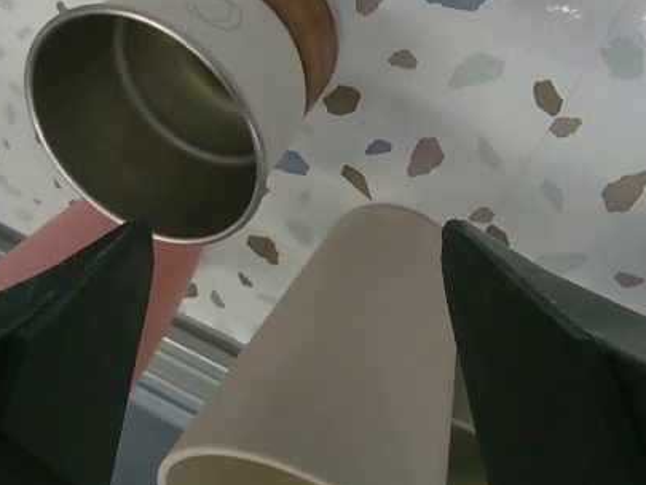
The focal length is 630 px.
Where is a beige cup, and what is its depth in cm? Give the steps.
Position in the image: (169, 90)
Edges: (56, 163), (336, 39)
Apparent size = sqrt((336 - 56)**2 + (163 - 39)**2) = 306 px
Actual size ~ 10.1 cm
Depth = focal length * actual size / apparent size = 630 * 10.1 / 306 = 20.8 cm
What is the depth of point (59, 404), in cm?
9.3
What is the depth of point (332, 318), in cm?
20.7
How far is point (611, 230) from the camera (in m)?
0.23
